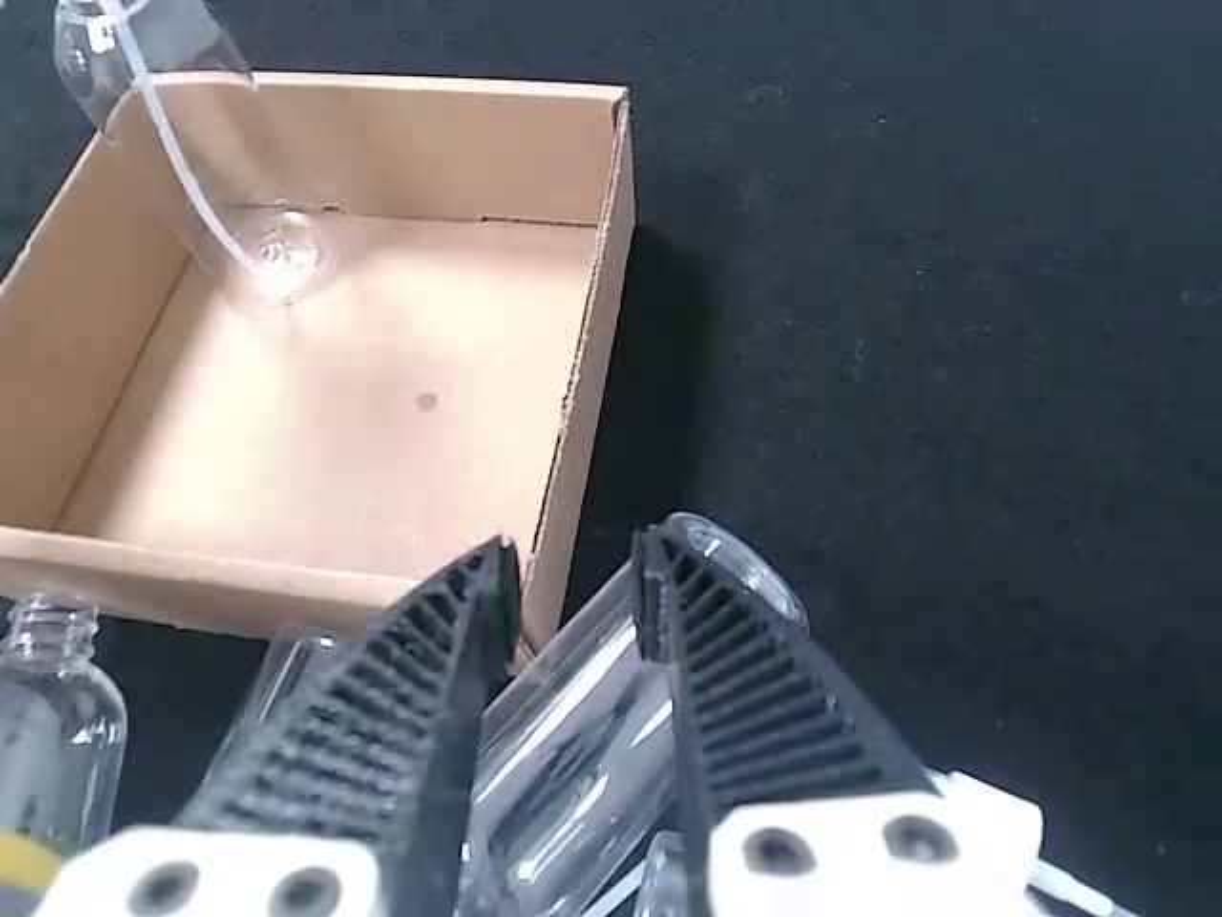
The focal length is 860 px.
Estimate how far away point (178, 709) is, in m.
0.218
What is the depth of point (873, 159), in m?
0.276
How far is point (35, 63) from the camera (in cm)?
35.7
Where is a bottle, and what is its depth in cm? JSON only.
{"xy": [155, 71], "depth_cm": 22.1}
